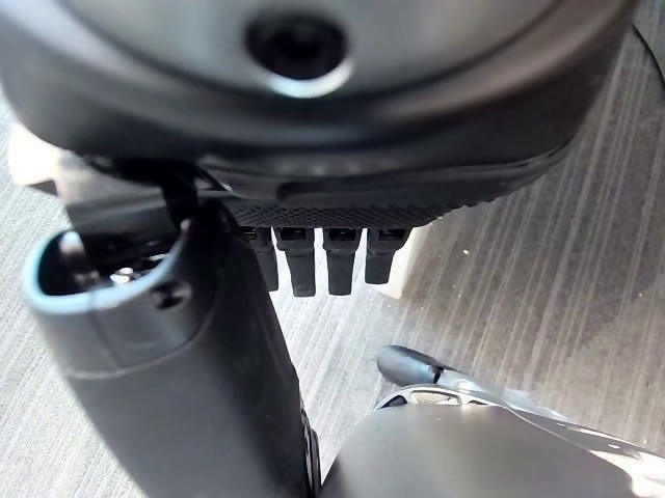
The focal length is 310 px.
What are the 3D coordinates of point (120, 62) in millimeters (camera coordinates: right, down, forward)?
(-28, -26, 41)

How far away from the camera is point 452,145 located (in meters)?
0.052

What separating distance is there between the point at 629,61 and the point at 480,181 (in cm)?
95.9

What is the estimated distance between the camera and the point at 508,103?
1.85 inches

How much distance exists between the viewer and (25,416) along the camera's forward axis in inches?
23.39

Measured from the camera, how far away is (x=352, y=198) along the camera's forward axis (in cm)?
6.8

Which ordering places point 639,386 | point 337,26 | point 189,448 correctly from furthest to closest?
point 639,386 > point 189,448 > point 337,26

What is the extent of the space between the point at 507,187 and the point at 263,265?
0.342 ft

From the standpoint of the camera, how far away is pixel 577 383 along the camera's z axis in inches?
21.88

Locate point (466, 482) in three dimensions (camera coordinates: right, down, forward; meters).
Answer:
(0.041, 0.068, 0.095)

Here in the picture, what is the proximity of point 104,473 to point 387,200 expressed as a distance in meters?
0.736

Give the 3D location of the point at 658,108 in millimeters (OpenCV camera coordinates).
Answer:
(676, -313, 631)

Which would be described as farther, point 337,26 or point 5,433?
point 5,433

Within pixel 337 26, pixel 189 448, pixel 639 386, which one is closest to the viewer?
pixel 337 26

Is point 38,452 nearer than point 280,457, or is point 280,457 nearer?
point 280,457

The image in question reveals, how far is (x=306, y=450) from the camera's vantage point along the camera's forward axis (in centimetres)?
8.5

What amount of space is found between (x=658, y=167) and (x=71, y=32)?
2.950 ft

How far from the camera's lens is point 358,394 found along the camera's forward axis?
2.056 feet

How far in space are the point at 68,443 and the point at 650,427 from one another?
40.37 inches

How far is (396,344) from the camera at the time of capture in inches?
24.88

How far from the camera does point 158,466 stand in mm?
60

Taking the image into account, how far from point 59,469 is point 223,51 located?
2.682 feet

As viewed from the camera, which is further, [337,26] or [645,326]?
[645,326]
